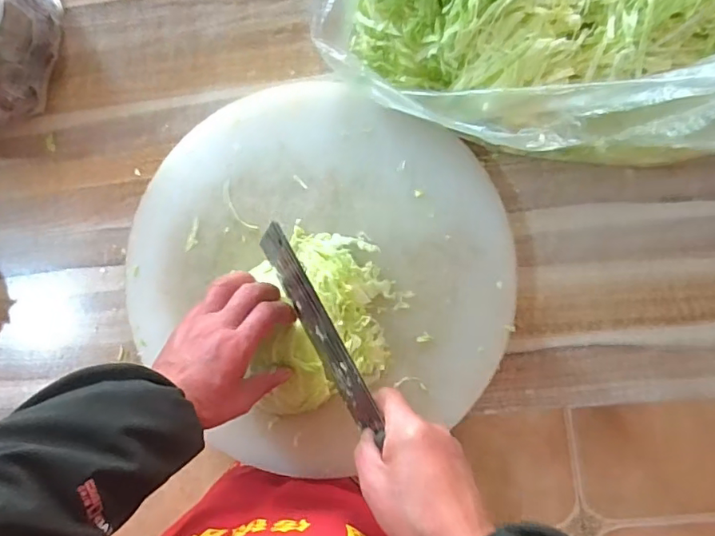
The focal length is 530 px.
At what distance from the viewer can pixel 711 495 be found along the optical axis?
1.301m

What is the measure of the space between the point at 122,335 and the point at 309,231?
252mm

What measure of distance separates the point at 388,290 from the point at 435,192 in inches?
4.36

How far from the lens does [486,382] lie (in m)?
0.552

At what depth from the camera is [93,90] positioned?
624mm

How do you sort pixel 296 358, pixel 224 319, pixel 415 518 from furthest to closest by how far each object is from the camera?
pixel 296 358 > pixel 224 319 > pixel 415 518

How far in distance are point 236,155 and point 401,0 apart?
22.1 cm

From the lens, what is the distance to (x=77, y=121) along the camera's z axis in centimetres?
62.1

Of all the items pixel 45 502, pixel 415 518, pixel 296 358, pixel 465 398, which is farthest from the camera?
pixel 465 398

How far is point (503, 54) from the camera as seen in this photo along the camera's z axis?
48.0cm

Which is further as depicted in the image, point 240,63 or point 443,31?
point 240,63

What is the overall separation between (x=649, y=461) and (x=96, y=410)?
1.365 meters

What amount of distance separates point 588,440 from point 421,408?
995 millimetres

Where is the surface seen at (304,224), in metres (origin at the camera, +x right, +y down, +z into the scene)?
(-0.057, -0.046, 0.563)

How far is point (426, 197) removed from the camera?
0.560 meters

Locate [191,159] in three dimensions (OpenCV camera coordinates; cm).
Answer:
(-18.2, -11.8, 57.6)

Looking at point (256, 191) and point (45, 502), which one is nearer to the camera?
point (45, 502)

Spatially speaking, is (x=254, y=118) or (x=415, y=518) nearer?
(x=415, y=518)

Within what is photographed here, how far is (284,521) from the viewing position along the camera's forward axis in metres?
0.399

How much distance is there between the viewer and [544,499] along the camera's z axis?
1276mm

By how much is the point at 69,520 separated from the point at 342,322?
0.289 m

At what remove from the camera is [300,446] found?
21.58 inches

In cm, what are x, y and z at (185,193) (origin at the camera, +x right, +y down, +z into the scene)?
(-19.0, -8.1, 57.8)
